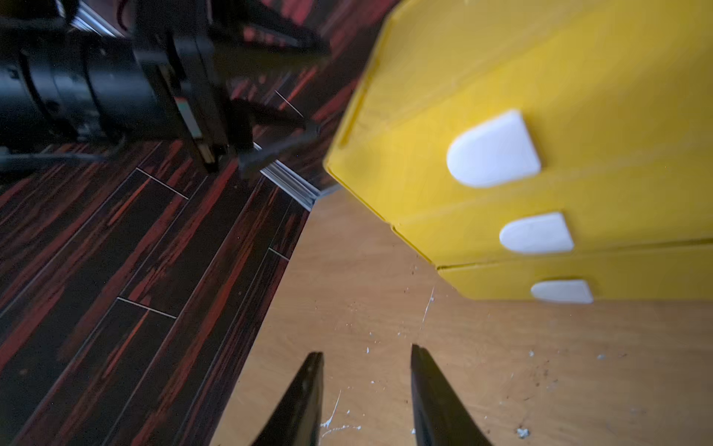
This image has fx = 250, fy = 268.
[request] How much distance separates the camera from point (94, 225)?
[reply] 47.0 cm
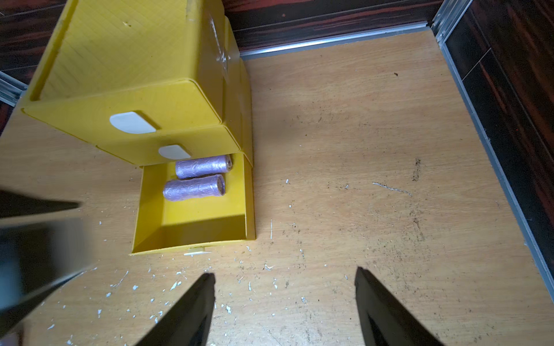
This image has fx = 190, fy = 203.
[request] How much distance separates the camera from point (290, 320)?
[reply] 29.9 cm
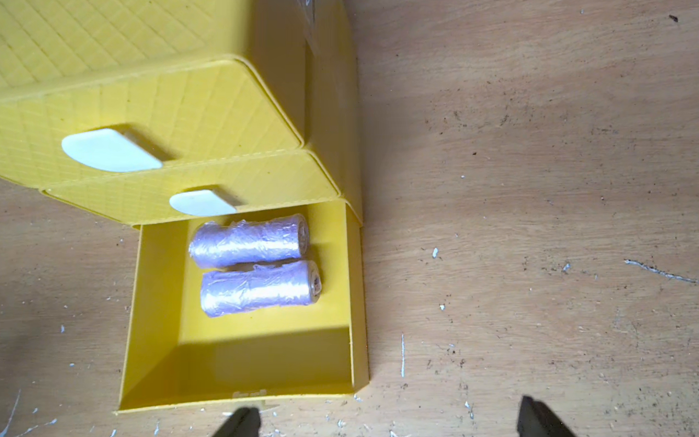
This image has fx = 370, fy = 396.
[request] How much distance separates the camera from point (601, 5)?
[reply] 36.2 cm
